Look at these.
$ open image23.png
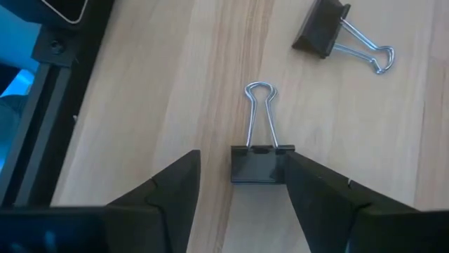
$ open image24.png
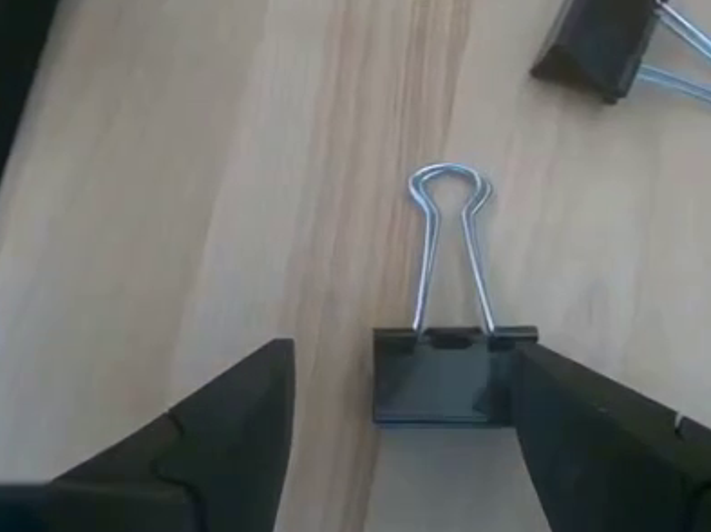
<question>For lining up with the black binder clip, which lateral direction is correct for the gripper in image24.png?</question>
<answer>right</answer>
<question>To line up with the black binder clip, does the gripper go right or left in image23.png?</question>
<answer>right</answer>
